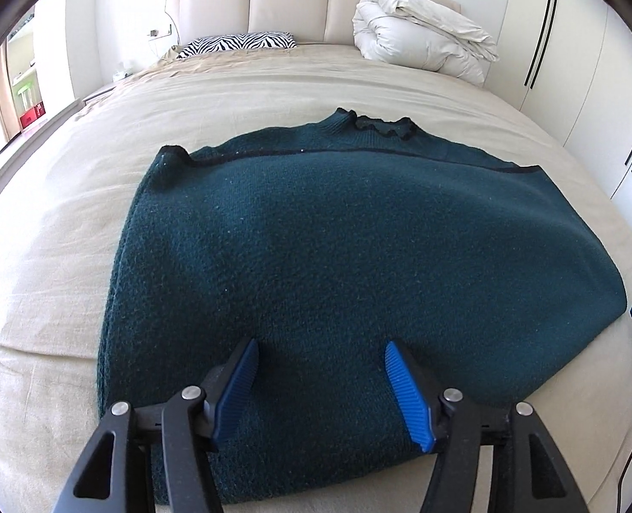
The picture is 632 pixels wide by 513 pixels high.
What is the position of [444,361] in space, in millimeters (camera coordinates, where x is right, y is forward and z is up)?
(60, 107, -49)

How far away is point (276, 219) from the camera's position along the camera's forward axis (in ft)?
0.456

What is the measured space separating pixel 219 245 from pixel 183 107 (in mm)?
335

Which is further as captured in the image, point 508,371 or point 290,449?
point 508,371

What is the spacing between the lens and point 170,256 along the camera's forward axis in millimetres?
124

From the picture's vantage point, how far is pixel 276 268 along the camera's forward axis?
124mm

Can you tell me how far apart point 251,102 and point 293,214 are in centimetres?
28.5

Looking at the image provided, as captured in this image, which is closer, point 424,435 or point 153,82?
point 424,435

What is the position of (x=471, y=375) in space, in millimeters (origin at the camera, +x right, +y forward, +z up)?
(75, 102, -56)

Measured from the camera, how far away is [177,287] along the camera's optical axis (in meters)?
0.114

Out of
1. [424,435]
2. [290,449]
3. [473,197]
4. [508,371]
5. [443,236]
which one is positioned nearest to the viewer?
[424,435]

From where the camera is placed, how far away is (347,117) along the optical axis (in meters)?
0.261

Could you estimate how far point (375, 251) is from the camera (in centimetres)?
13.4

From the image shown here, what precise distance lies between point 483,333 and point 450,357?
2.7 centimetres

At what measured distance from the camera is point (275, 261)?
0.125 metres

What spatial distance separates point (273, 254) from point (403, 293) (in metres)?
0.066

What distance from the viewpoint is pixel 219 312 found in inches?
4.31
